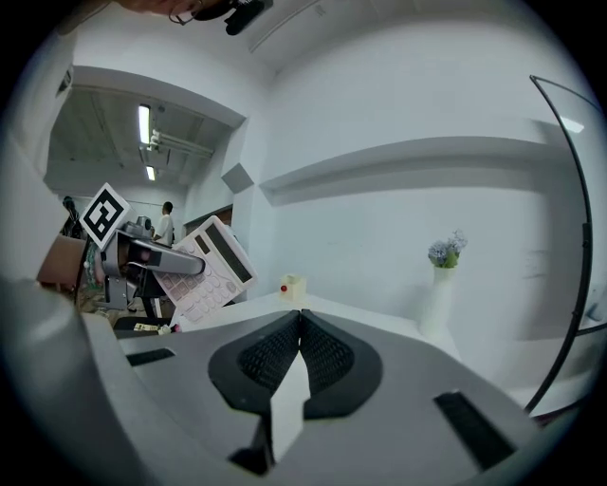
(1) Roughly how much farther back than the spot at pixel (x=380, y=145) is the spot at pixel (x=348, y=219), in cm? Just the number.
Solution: 25.1
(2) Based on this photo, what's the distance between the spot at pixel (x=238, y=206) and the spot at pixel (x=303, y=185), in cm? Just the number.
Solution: 63.6
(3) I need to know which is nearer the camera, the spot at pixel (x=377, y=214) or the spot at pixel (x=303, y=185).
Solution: spot at pixel (x=377, y=214)
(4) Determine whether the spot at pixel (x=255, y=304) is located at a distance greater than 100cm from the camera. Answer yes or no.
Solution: no
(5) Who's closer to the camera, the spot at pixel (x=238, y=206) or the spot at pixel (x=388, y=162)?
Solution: spot at pixel (x=388, y=162)
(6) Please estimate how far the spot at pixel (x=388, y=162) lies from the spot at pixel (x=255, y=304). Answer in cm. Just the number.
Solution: 94.7
